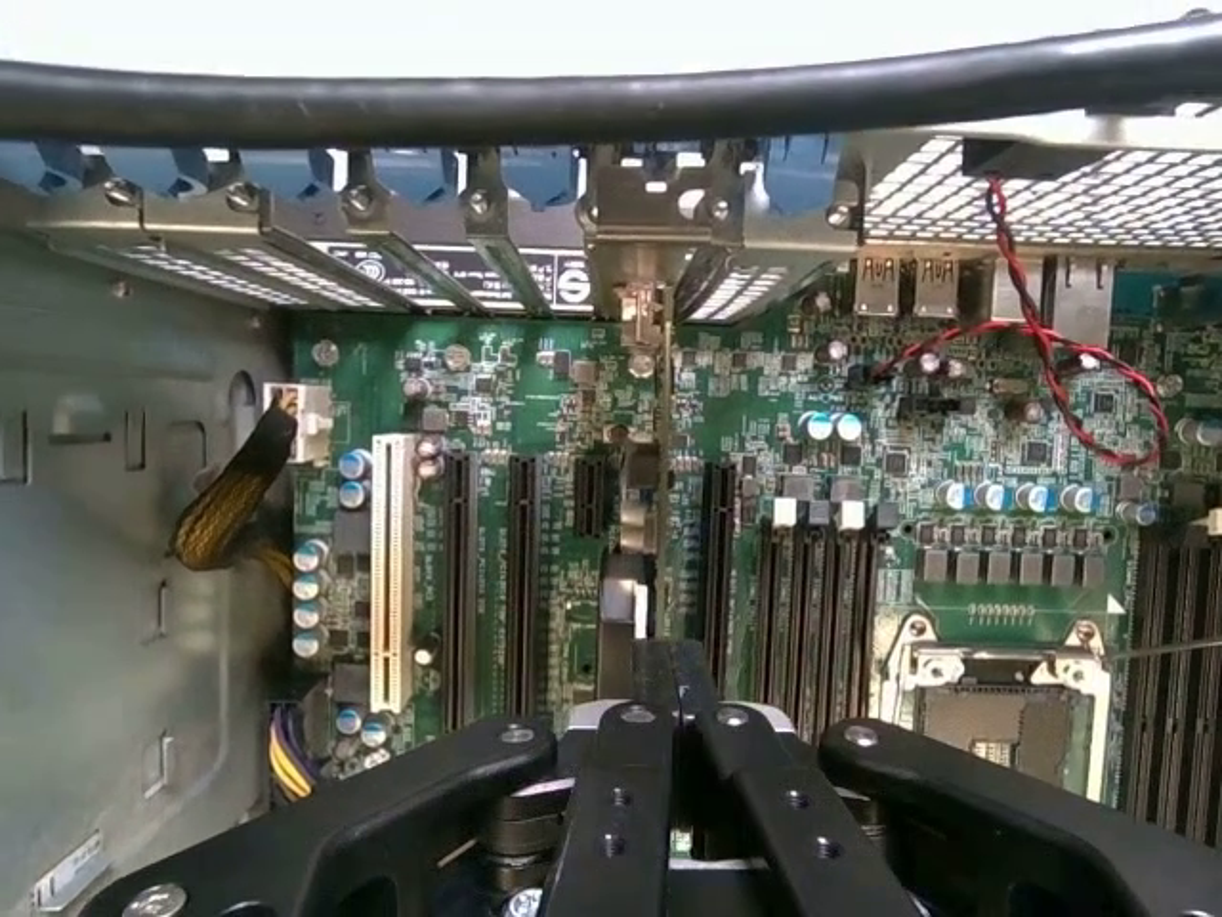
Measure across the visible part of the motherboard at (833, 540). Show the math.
True size ~ 28.2 cm
Edges: (296, 540), (1182, 540)
Apparent size = 1182 - 296 = 886 px
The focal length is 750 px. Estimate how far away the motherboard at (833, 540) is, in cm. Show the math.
Distance = focal length * true size / apparent size = 750 * 28.2 / 886 = 23.9 cm
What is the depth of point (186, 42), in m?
0.083
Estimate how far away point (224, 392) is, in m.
0.212
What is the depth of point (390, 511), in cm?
23.1
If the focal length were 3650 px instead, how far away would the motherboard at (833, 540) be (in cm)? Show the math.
Distance = focal length * true size / apparent size = 3650 * 28.2 / 886 = 116.2 cm
